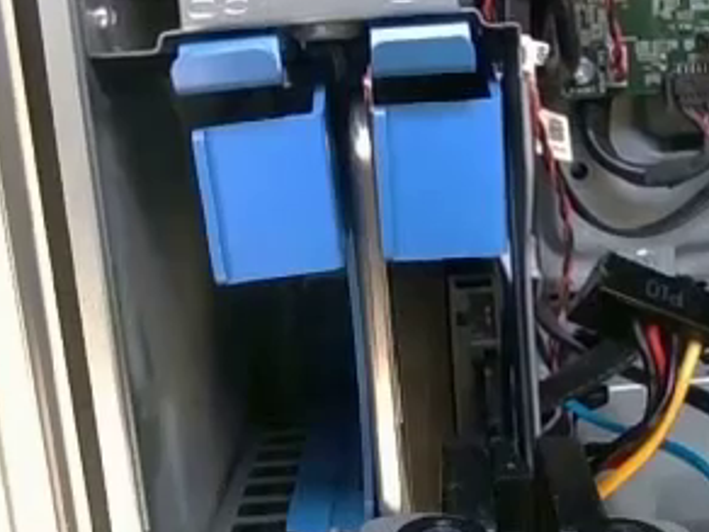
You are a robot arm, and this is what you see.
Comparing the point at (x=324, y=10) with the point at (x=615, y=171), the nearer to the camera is the point at (x=324, y=10).
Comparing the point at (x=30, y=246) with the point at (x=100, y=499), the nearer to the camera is the point at (x=100, y=499).
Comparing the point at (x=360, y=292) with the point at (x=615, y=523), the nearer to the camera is the point at (x=615, y=523).
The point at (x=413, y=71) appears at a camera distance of 150 millimeters.
